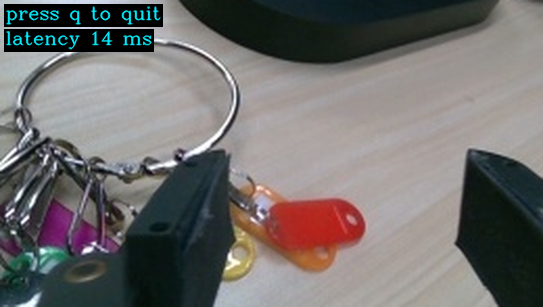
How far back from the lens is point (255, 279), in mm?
170 mm
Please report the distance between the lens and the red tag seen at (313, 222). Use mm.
183 mm
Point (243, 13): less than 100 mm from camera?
No
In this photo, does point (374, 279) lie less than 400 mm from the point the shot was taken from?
Yes
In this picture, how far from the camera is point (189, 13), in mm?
253 mm
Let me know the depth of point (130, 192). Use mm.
178 mm
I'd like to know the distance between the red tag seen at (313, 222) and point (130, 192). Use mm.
73 mm
